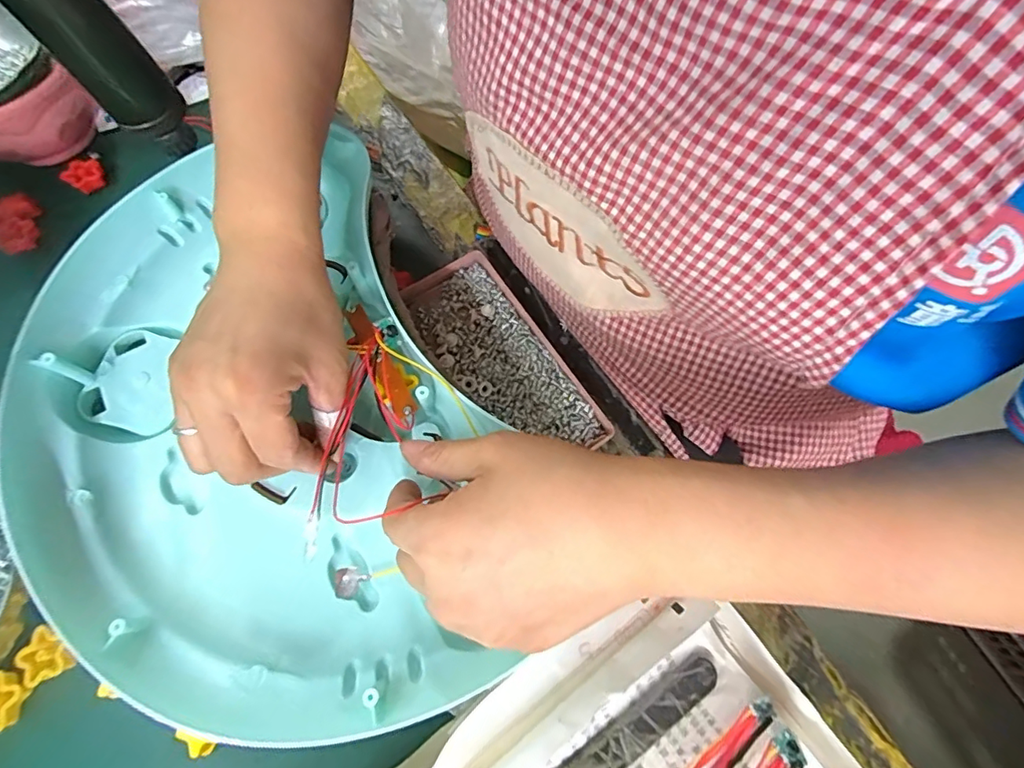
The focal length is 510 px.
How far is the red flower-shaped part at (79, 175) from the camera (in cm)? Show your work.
Endpoints: (58, 175), (106, 175)
Physical size ≈ 3.6 cm
Size in the image = 106 - 58 = 48 px
Depth = focal length · physical size / size in the image = 510 · 3.6 / 48 = 38.2 cm
